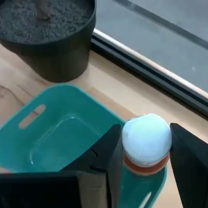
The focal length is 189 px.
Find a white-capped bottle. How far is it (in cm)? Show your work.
Position in the image: (146, 141)
Edge pixels: (140, 116), (154, 164)
Apparent size = sqrt((154 - 140)^2 + (164 - 116)^2) = 50 px
True size: about 2.6 cm
Depth = focal length * true size / apparent size = 189 * 2.6 / 50 = 9.8 cm
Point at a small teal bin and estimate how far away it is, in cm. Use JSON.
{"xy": [46, 138], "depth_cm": 23.4}
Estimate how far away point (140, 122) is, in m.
0.101
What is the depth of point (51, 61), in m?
0.215
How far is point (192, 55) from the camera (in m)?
1.497
